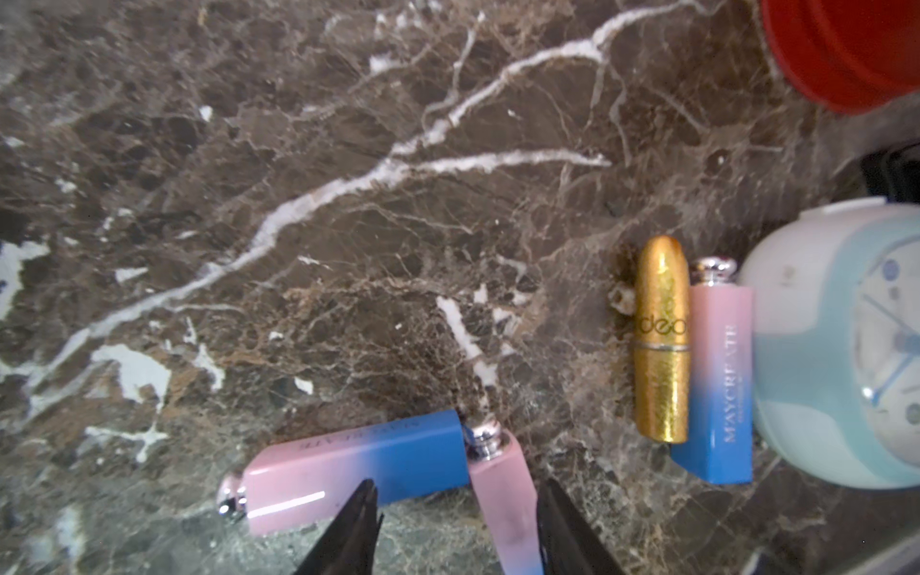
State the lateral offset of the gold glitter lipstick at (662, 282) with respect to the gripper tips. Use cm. Right by 7.8 cm.
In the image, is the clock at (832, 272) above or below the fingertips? Above.
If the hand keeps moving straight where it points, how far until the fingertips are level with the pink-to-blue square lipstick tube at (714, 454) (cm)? 2.1 cm.
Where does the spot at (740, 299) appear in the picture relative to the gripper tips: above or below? Above.
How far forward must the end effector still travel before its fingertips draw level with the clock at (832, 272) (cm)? 4.1 cm.
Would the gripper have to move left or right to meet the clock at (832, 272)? Right.
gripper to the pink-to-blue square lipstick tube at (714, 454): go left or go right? Right.
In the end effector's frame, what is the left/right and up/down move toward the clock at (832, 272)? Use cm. Right by 13.0 cm, then up by 4.3 cm.
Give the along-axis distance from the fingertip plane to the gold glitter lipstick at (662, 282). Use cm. 5.0 cm.
